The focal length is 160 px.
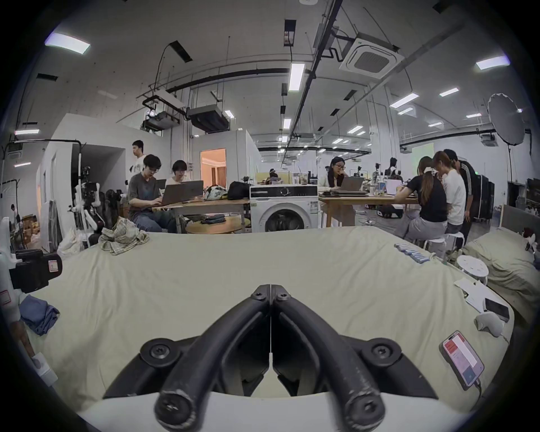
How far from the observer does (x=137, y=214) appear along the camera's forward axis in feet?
4.467

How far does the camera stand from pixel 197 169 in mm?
5880

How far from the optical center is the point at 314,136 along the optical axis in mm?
7575

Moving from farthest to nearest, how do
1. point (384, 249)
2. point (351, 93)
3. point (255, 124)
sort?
point (255, 124) > point (351, 93) > point (384, 249)

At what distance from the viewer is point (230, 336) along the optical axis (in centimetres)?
5.1

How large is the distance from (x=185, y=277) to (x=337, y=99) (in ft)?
28.547

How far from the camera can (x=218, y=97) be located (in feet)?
17.943

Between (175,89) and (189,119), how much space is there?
178.8cm

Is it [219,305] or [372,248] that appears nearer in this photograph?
[219,305]

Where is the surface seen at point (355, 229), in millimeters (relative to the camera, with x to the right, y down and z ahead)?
(552, 86, 932)

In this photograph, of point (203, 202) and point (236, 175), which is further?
point (236, 175)

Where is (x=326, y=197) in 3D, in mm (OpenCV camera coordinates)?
(494, -166, 1324)

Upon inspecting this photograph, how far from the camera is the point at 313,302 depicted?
362 mm

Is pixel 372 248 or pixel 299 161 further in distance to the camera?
pixel 299 161

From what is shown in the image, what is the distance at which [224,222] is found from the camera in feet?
6.188

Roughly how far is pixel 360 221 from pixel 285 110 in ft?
21.421

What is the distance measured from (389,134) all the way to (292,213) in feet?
20.826

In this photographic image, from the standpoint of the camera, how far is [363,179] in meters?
1.642

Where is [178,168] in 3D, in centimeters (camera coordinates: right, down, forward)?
(-124.6, -65.5, 190.2)

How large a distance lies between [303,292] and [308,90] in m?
4.983

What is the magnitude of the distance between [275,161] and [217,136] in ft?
10.770

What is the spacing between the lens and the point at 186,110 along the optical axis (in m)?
4.359

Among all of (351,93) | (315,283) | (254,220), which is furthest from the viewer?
(351,93)
